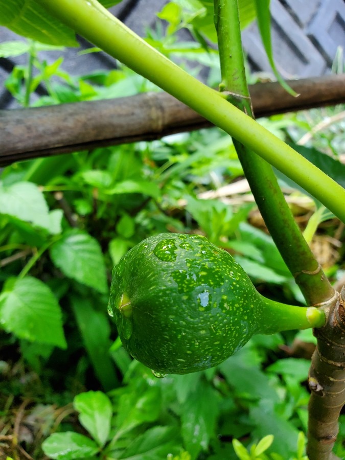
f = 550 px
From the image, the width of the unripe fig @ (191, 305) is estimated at 3.9 cm.
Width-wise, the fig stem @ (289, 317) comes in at 0.8 cm.
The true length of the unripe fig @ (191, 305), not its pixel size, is 6.1 cm.
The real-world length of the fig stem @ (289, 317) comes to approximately 2.0 cm.
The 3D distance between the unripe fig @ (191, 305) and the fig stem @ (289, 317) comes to 3.6 cm.
